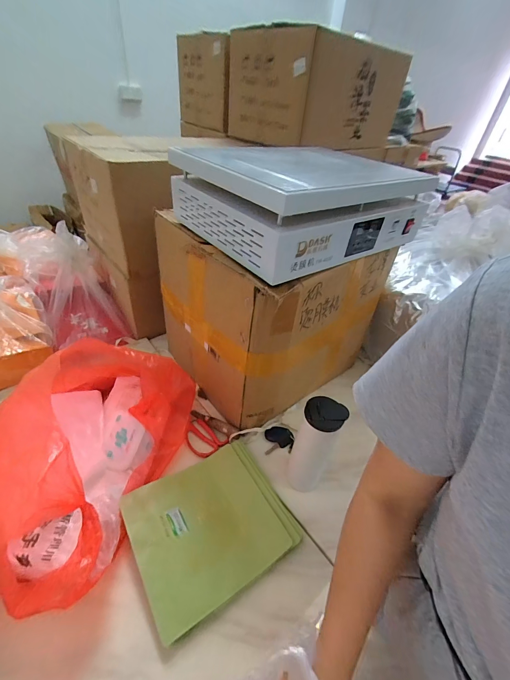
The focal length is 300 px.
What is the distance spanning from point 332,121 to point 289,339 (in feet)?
3.077

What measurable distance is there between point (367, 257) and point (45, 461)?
0.624m

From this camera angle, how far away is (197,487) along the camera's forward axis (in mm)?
593

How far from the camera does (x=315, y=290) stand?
1.680ft

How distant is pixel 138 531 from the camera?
502 millimetres

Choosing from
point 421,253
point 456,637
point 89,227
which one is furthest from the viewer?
point 89,227

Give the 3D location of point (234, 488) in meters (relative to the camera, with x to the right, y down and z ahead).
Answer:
(-0.041, 0.299, 0.611)

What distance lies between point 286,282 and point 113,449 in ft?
1.549

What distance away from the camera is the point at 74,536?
48.8 centimetres

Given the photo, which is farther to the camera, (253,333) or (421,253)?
(421,253)

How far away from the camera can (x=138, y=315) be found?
864 millimetres

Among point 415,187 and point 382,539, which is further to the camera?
point 415,187

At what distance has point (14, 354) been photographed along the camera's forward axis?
721 millimetres

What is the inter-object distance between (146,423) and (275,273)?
437 mm

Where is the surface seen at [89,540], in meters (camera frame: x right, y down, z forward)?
(-0.225, 0.273, 0.413)

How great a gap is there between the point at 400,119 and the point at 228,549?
1.673 meters

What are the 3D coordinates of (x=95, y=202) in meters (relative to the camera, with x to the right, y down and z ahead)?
(-0.407, -0.350, 0.771)

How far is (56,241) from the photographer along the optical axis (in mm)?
804

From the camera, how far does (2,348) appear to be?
0.722m

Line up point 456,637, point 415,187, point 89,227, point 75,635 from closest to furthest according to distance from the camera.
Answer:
point 456,637 < point 75,635 < point 415,187 < point 89,227

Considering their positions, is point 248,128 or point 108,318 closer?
point 108,318

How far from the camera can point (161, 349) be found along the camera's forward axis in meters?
0.915

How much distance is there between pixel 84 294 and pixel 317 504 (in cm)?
85.0
